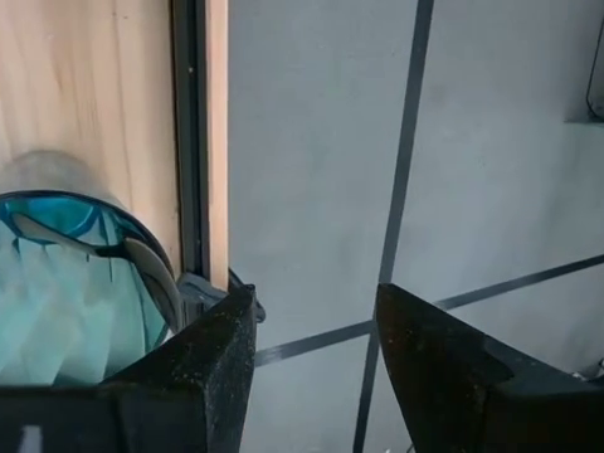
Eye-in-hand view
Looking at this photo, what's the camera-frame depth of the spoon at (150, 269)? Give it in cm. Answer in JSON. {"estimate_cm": 15.8}
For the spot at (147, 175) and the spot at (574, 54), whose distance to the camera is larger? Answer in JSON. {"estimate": "spot at (574, 54)"}
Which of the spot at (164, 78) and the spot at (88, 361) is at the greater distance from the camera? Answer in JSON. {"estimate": "spot at (164, 78)"}
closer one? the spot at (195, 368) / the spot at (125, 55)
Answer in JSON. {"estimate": "spot at (195, 368)"}
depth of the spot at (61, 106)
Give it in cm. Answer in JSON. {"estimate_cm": 25.4}
